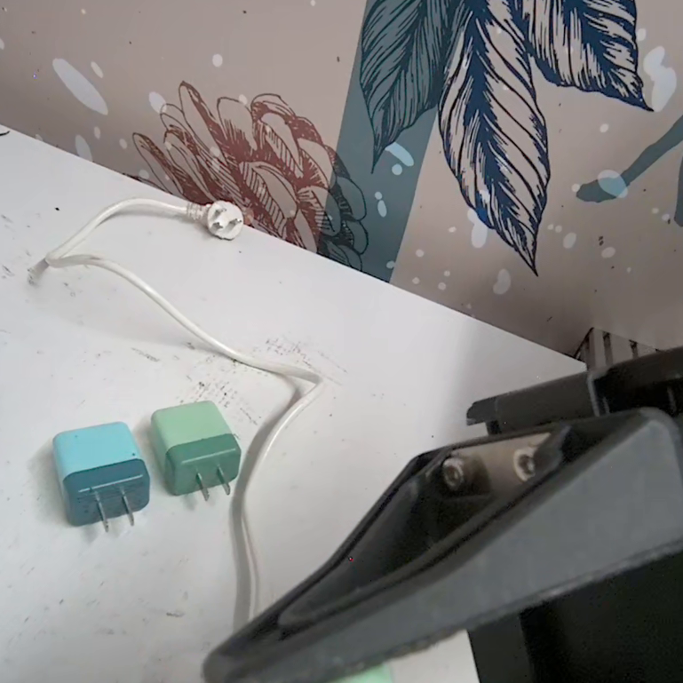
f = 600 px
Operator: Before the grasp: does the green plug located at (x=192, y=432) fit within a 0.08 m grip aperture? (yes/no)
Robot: yes
